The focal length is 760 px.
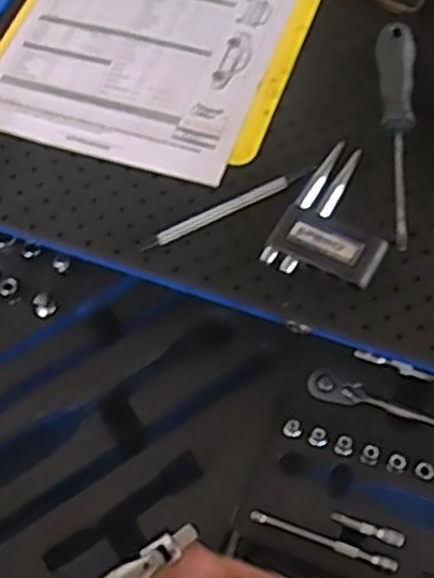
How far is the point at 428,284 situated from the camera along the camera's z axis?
502 millimetres

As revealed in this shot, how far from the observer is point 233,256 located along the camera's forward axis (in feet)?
1.72

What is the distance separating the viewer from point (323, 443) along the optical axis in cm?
53.8

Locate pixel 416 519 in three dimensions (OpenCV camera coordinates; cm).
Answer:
(13.7, 15.9, 51.4)

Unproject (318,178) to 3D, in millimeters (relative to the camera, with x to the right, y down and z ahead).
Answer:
(72, -79, 538)

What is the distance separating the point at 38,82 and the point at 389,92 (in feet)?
0.89

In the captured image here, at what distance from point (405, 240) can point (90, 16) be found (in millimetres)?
329

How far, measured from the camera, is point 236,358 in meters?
0.57

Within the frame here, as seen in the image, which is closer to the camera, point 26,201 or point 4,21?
point 26,201

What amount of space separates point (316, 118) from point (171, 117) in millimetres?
110

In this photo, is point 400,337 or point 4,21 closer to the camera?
point 400,337

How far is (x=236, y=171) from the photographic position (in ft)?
1.82

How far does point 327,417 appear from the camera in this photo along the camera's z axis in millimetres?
542

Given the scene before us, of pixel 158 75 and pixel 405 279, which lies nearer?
pixel 405 279

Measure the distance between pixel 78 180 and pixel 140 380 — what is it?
6.12 inches

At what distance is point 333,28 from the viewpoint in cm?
60.8

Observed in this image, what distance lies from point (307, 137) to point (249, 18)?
130 millimetres

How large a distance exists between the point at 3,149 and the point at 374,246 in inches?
11.42

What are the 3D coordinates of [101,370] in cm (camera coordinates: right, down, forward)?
(-8.8, 6.2, 57.6)

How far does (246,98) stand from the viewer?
58.0cm

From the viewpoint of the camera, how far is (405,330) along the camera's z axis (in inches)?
19.25

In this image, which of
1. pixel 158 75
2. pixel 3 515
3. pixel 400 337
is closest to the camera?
pixel 400 337

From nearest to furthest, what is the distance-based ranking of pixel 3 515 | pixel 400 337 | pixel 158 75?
pixel 400 337 < pixel 3 515 < pixel 158 75
